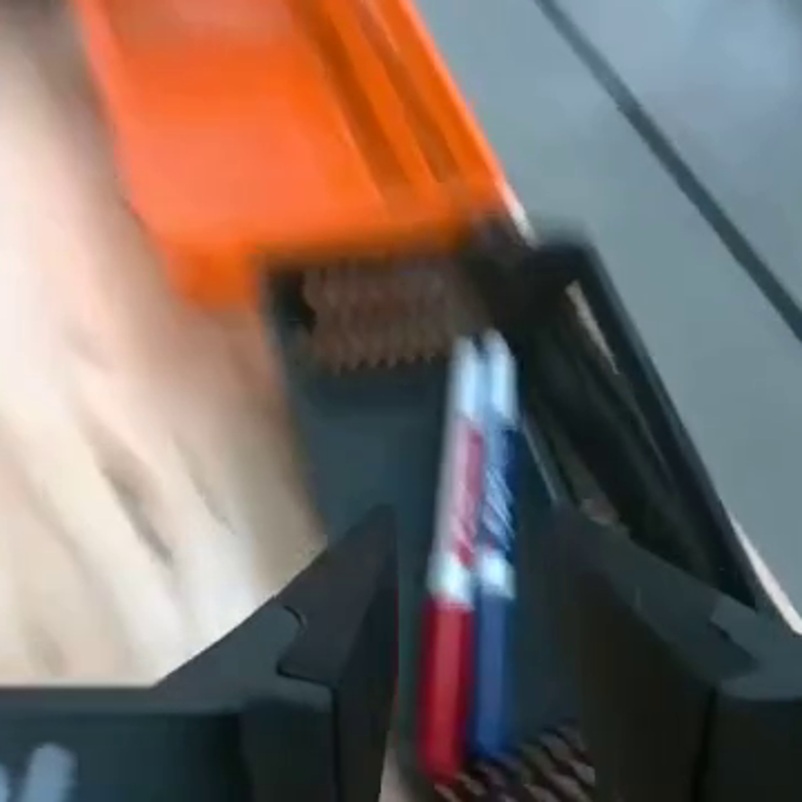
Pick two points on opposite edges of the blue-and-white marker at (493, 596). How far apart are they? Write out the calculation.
Actual size ≈ 13.5 cm
Endpoints: (489, 756), (501, 339)
Size in pixels = √((501 − 489)² + (756 − 339)²) = 417 px
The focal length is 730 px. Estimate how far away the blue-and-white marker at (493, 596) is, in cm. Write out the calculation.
Depth = focal length × actual size ÷ size in pixels = 730 × 13.5 ÷ 417 = 23.6 cm
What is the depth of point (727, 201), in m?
1.801
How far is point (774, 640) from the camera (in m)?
0.065
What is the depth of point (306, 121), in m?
0.288
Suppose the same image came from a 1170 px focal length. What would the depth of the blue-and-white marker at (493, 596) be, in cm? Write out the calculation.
Depth = focal length × actual size ÷ size in pixels = 1170 × 13.5 ÷ 417 = 37.9 cm
